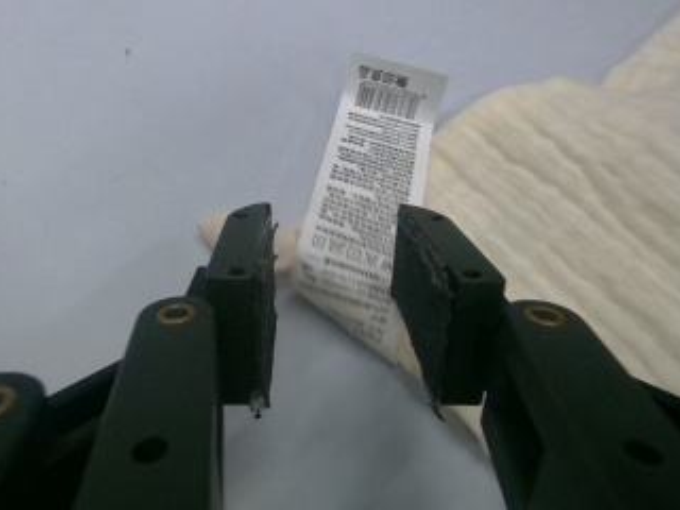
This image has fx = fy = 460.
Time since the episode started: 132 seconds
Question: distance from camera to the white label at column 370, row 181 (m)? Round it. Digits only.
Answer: 0.14

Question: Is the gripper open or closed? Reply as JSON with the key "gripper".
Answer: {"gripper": "open"}

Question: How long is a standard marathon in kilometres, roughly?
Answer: About 42 kilometres

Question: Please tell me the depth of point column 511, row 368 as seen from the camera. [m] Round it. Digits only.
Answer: 0.07

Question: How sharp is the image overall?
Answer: The image is somewhat soft and grainy, so the fine print is hard to read.

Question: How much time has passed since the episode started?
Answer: 132 seconds have passed since the episode started.

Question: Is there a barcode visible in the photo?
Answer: Yes, there is.

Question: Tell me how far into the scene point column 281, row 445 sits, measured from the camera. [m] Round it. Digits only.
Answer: 0.11

